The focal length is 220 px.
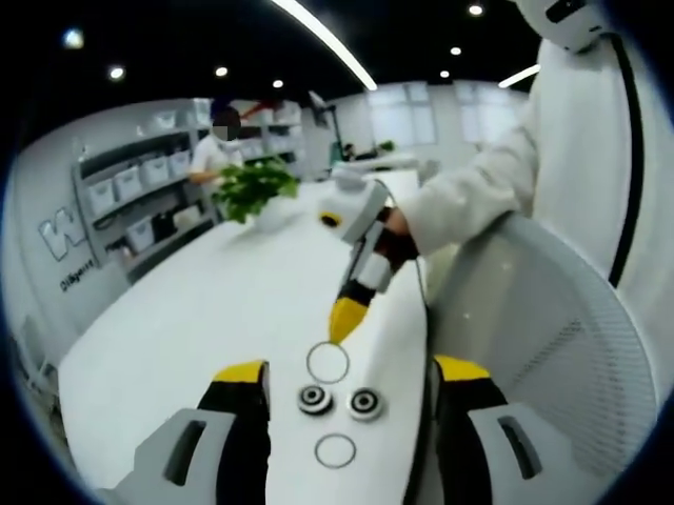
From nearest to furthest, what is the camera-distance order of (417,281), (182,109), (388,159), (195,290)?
(417,281)
(195,290)
(182,109)
(388,159)

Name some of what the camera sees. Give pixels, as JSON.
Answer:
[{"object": "ceiling strip lights", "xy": [330, 42]}]

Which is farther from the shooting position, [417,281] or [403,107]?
[403,107]

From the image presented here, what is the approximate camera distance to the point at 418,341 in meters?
0.29

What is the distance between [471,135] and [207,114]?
492.8 cm

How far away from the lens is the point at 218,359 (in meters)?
0.31

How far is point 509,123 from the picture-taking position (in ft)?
10.94

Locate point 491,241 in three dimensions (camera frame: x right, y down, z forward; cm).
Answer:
(19.2, -2.3, 25.2)

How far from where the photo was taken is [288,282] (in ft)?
1.64

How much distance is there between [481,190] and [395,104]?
514.9cm

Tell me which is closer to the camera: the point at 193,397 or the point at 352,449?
the point at 352,449

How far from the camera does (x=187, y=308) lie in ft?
1.52

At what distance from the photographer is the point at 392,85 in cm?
384.1

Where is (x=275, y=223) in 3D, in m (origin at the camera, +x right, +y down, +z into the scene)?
(-0.288, -0.143, 0.873)

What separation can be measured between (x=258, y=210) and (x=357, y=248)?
65.5cm

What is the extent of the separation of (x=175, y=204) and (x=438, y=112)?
5.16 m

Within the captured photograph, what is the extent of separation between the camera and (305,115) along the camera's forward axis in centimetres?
446.5

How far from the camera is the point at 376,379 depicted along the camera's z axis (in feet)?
0.82
